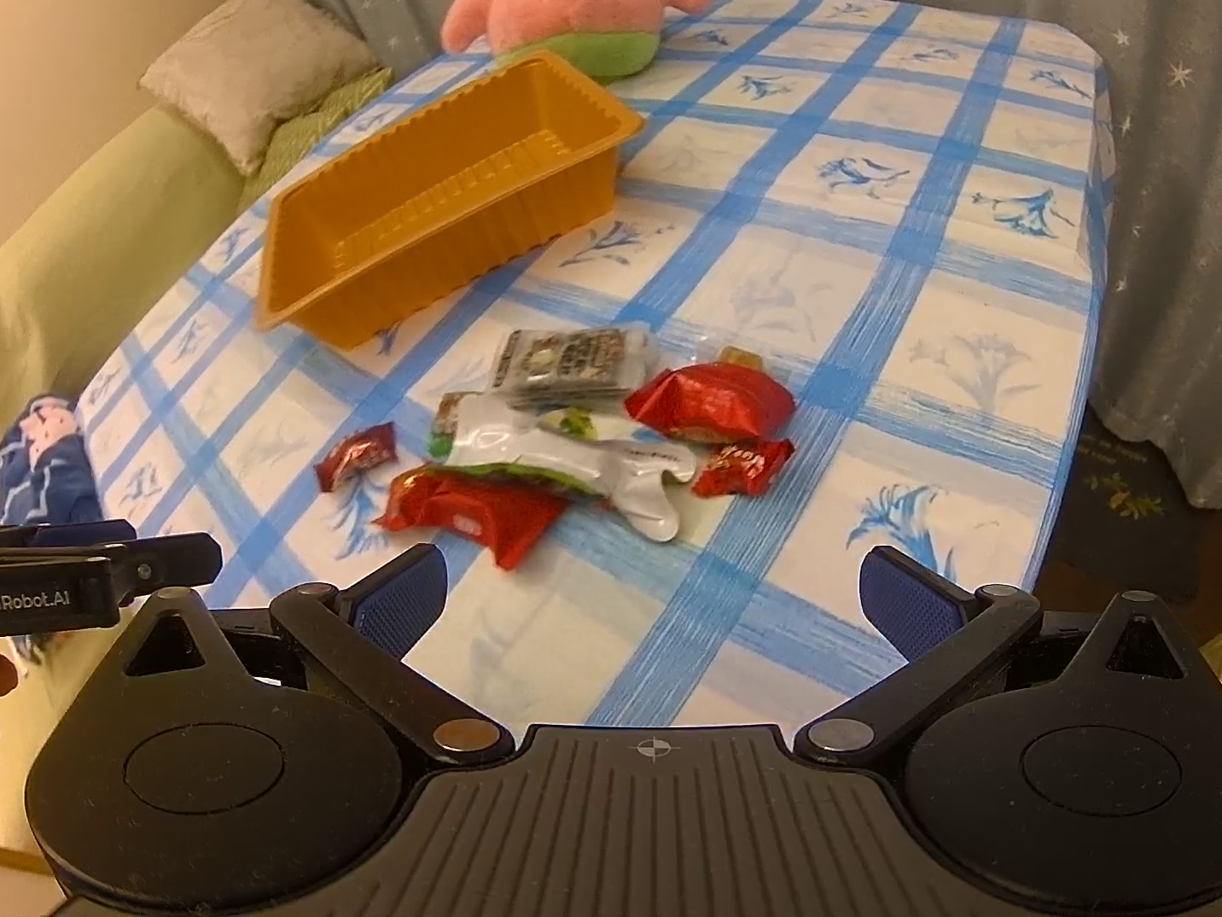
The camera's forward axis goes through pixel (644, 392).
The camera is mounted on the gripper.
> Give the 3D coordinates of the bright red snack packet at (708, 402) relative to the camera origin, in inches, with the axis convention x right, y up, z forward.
(0.9, -0.1, 10.2)
